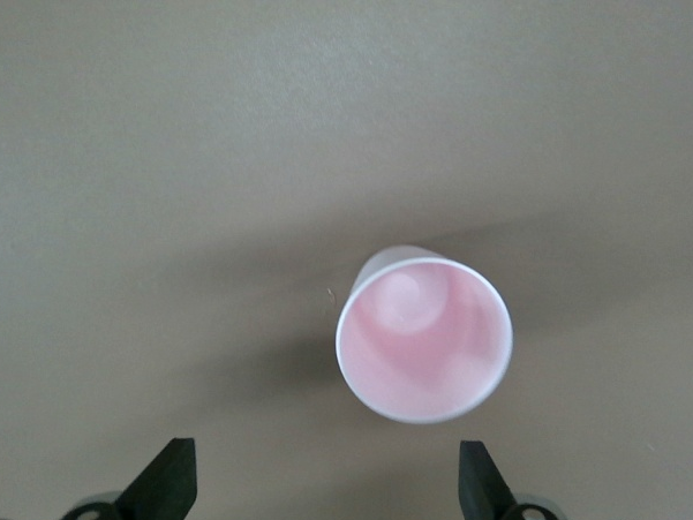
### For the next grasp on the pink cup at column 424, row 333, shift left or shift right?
From what I can see, right.

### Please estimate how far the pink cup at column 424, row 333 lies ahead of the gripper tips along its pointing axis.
Still 0.106 metres.

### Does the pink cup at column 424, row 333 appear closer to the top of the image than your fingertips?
Yes.

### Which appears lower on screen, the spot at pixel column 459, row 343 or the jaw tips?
The jaw tips are lower in the image.

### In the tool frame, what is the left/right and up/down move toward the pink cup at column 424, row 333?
It's 0.050 metres to the right and 0.022 metres up.

